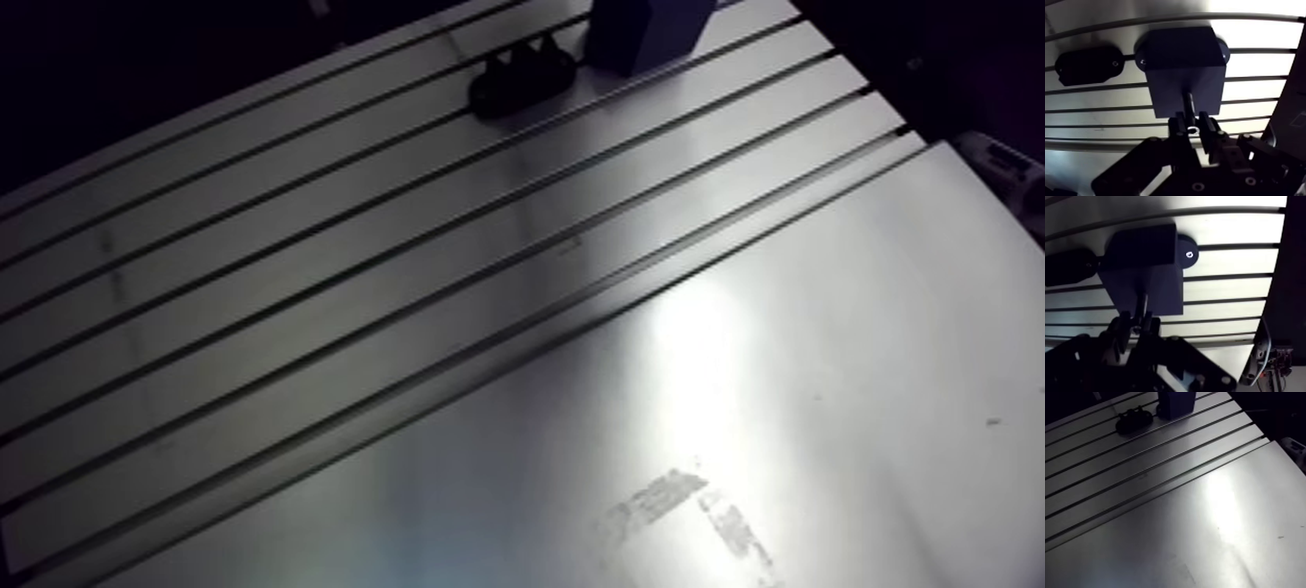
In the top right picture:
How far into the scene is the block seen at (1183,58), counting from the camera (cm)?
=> Its depth is about 18.8 cm.
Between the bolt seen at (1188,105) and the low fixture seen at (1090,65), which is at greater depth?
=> The low fixture is further away.
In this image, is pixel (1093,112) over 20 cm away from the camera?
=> Yes
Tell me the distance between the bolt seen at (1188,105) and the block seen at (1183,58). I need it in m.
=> Straight line: 0.045 m.
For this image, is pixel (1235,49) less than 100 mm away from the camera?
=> No
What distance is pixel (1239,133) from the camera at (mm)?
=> The depth is 390 mm.
